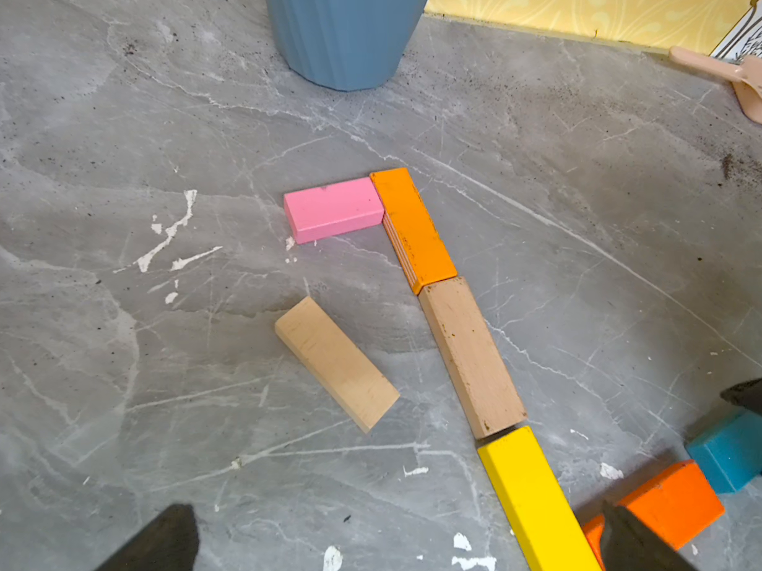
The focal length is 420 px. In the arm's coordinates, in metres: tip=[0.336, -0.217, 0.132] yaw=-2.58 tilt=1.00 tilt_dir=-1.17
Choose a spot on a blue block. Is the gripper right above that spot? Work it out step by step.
Blue block: at (738, 452)
Going straight down, the gripper lands at: (332, 535)
Error right in the image: about 0.240 m
Error up in the image: about 0.039 m
Image right, in the arm's axes = (cos(yaw), sin(yaw)) = (cos(-2.58), sin(-2.58)) = (-0.846, -0.533)
Image up, in the arm's axes = (-sin(yaw), cos(yaw)) = (0.533, -0.846)
Move = error right * image right + error up * image up = 0.240 * (-0.846, -0.533) + 0.039 * (0.533, -0.846) = (-0.182, -0.161) m
Goal = tip + move = (0.336, -0.217) + (-0.182, -0.161) = (0.154, -0.378) m
Length of the move = sqrt((-0.182)^2 + (-0.161)^2) = 0.243 m
Lined up (within 0.02 m)? 0.243 >= 0.02, so no
